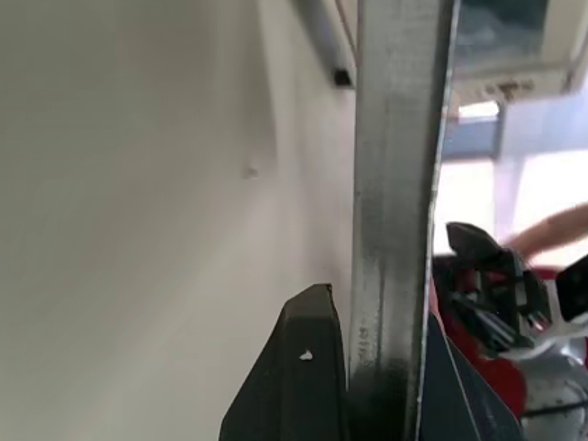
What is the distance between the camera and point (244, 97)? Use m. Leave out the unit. 0.268
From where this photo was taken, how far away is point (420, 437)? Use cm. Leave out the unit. 6.2
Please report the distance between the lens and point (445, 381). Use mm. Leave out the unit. 70
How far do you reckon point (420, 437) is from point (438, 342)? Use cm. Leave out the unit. 1.7
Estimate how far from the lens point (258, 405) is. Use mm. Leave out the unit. 69
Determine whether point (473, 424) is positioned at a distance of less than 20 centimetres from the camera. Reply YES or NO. YES
